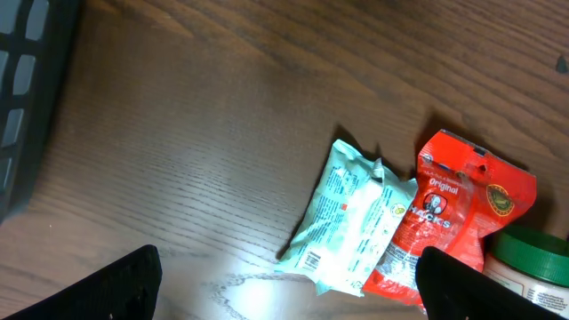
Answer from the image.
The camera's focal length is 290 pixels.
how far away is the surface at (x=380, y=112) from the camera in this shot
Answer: 0.251 m
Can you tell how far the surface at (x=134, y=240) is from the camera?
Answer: 0.264 m
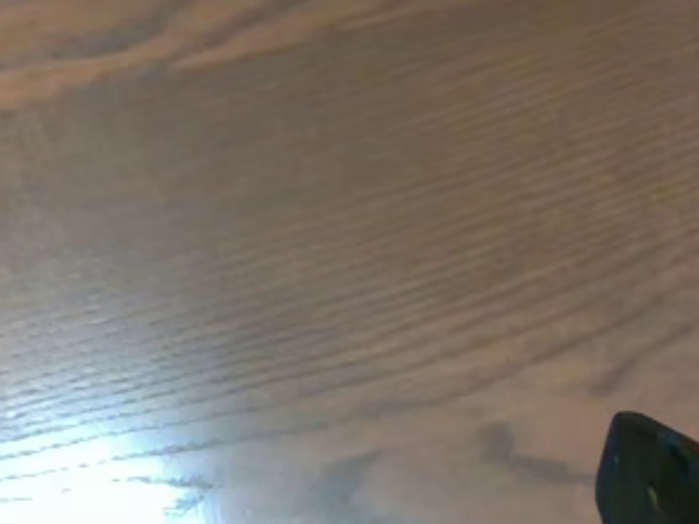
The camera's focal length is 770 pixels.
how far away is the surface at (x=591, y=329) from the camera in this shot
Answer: 0.361 m
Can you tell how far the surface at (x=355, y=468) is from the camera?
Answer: 0.347 m
